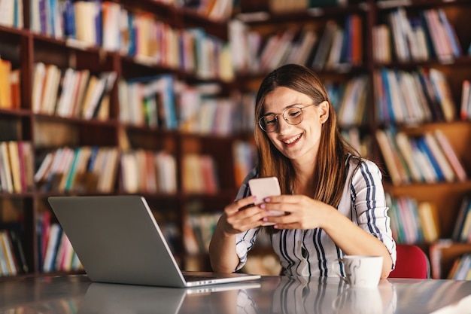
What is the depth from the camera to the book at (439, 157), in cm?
392.8
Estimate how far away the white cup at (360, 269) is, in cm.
143.2
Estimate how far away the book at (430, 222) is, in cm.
397.9
